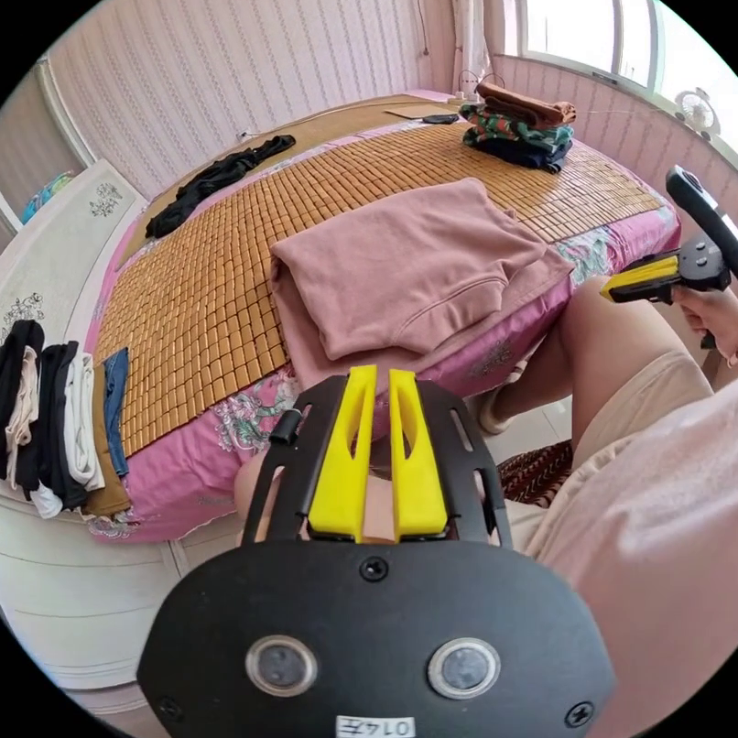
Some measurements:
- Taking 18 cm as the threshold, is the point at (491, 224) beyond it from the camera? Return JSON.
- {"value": true}
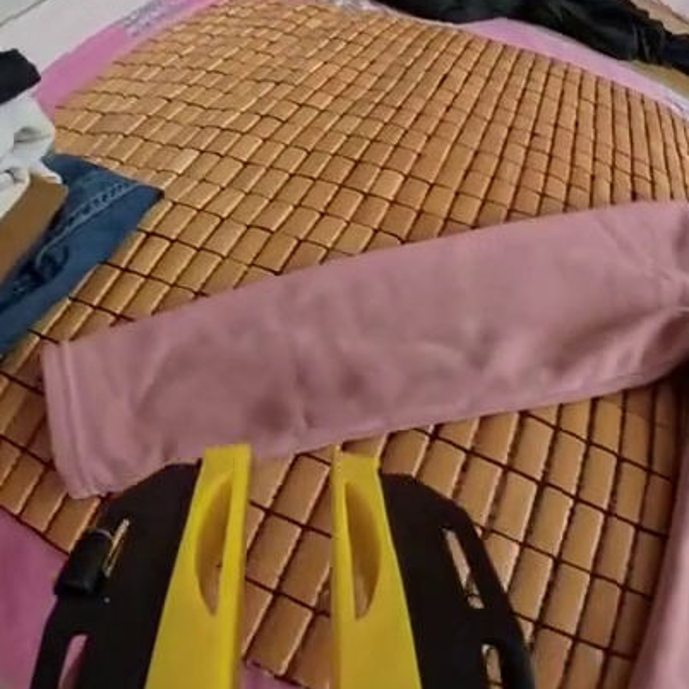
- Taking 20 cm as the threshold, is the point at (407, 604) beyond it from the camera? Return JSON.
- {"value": false}
